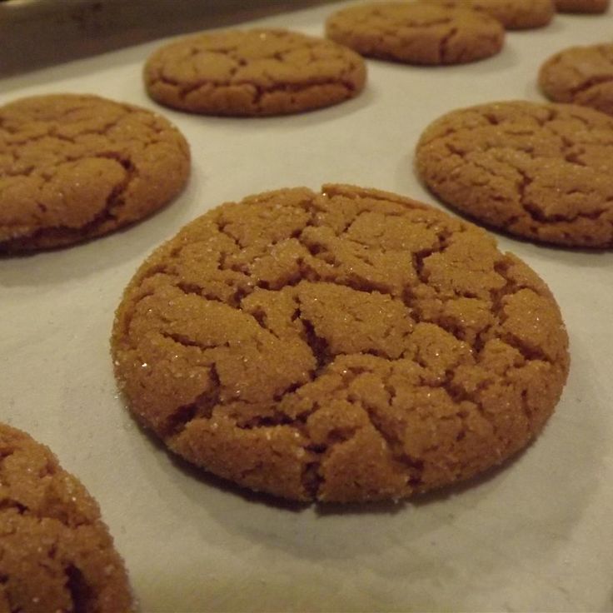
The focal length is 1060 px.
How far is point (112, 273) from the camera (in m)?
0.211
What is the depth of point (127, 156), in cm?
22.6
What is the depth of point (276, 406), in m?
0.166
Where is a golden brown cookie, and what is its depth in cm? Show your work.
Position in the image: (338, 345)
Endpoints: (115, 331), (565, 358)
Size in the image = √((565 - 115)² + (358 - 331)²) = 451 px
Real size ≈ 7.4 cm
Depth = focal length × real size / size in the image = 1060 × 7.4 / 451 = 17.4 cm
